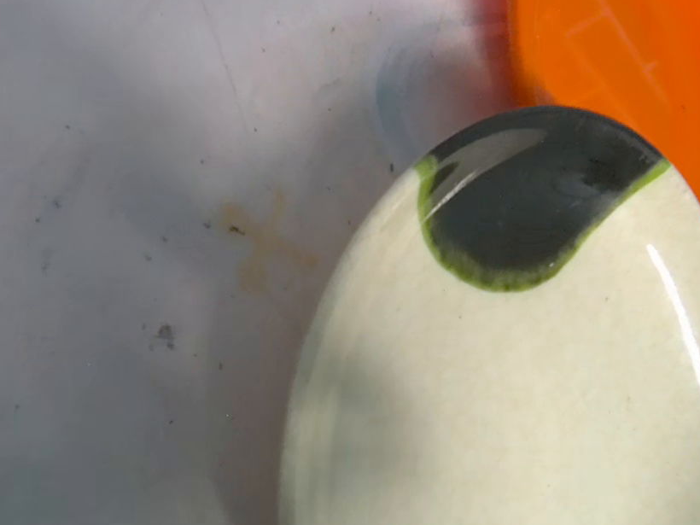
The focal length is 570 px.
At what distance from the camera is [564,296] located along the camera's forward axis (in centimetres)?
15.7

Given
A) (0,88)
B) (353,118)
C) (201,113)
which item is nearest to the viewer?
(0,88)

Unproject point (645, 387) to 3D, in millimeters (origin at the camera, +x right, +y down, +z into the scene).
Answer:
(90, 37, 171)

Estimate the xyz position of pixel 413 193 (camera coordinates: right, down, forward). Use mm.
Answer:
(12, -12, 115)

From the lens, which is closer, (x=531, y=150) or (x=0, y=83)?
(x=0, y=83)

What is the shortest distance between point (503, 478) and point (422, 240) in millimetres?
66

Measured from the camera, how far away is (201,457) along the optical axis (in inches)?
4.24

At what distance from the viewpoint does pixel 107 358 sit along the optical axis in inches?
4.00

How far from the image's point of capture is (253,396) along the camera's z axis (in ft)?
0.382

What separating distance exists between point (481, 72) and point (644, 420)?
4.33 inches

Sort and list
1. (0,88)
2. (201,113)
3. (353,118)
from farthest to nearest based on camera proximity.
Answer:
(353,118) → (201,113) → (0,88)

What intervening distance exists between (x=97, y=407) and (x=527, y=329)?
0.106m

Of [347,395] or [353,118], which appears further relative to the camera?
[353,118]

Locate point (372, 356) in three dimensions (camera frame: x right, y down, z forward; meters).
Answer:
(0.005, 0.020, 0.125)

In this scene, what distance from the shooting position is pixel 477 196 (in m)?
0.130

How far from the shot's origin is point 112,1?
11.5cm

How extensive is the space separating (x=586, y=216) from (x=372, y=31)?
2.76 inches

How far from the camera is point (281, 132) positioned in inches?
5.18

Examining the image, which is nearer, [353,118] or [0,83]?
[0,83]

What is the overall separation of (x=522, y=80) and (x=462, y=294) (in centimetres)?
6.1

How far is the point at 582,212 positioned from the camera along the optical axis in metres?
0.150

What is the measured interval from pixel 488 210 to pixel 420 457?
5.6 cm

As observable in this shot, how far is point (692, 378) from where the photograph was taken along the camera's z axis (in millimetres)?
173
